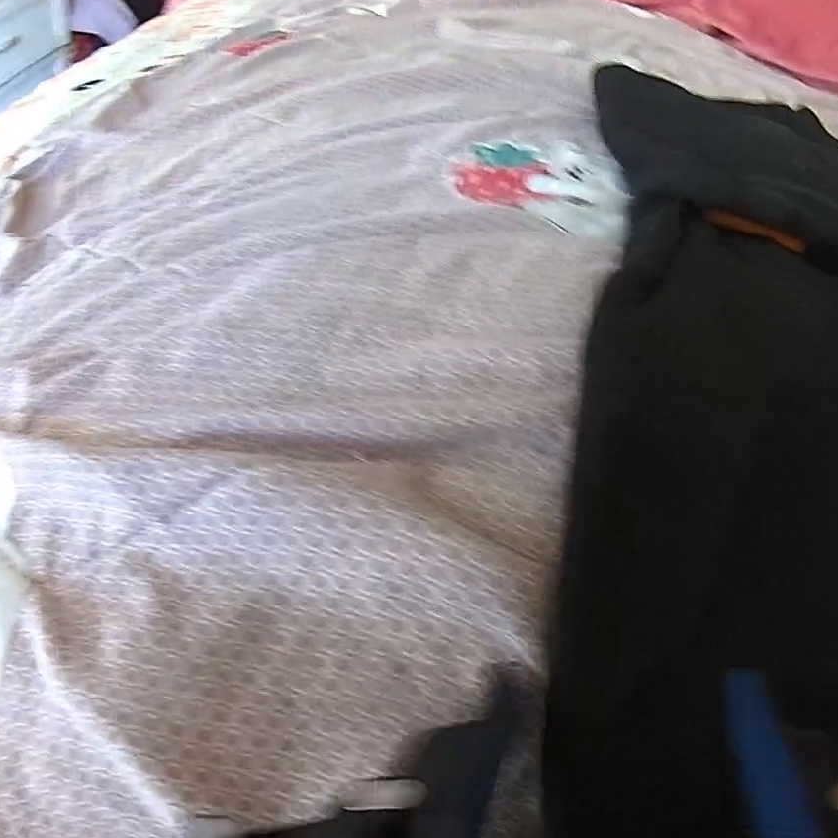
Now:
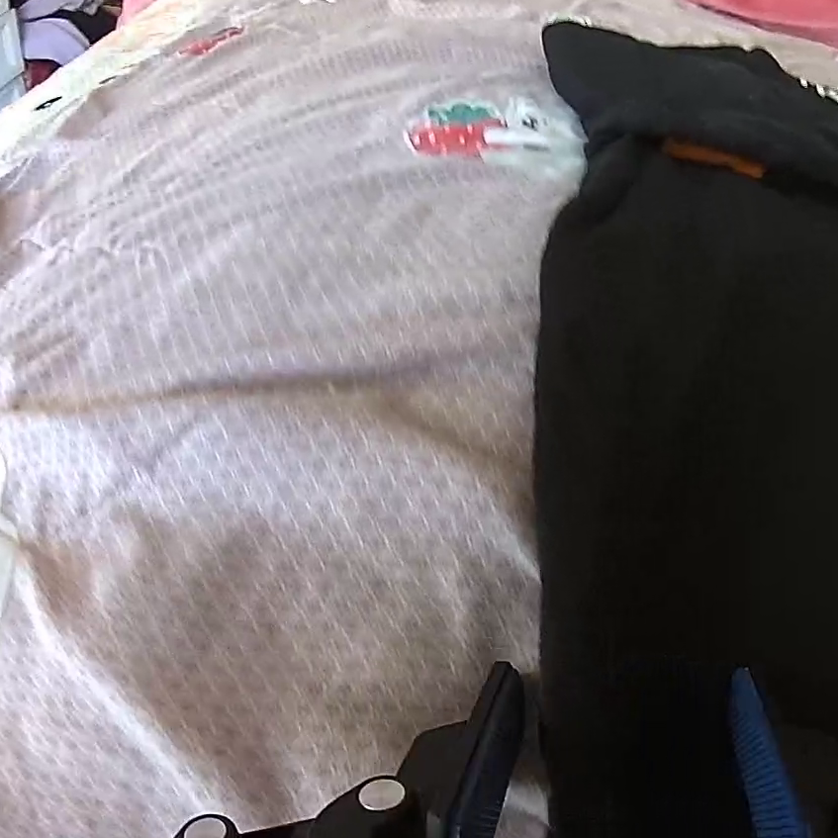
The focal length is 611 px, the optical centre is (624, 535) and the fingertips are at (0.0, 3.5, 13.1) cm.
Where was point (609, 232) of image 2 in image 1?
[656, 309]
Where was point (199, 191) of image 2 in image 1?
[232, 210]
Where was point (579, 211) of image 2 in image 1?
[624, 281]
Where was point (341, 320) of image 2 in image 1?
[373, 379]
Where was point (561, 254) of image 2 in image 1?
[606, 332]
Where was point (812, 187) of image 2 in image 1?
out of view
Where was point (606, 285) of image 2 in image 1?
[649, 374]
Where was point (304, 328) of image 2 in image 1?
[334, 385]
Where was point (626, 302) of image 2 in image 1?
[668, 394]
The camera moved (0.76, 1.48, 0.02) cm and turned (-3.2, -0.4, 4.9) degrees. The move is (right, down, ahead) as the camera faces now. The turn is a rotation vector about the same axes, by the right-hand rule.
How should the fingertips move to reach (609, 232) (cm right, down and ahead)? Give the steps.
In image 1: (656, 309)
Lens distortion: too large to triangulate
Depth by eye ≈ 15.7 cm
Right of the camera ≈ -0.4 cm
Down from the camera ≈ -8.6 cm
Offset = (right, down, depth) - fingertips = (-0.4, -8.6, 15.7) - (0.0, 3.5, 13.1) = (-0.4, -12.1, 2.6) cm
Would the fingertips close on that exact spot? no
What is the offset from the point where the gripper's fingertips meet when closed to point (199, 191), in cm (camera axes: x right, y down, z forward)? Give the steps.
In image 1: (232, 210)
Lens distortion: too large to triangulate
Depth by eye ≈ 17.1 cm
Right of the camera ≈ -17.1 cm
Down from the camera ≈ -13.8 cm
Offset = (right, down, depth) - fingertips = (-17.1, -13.8, 17.1) - (0.0, 3.5, 13.1) = (-17.1, -17.3, 4.0) cm
Would the fingertips close on that exact spot? no
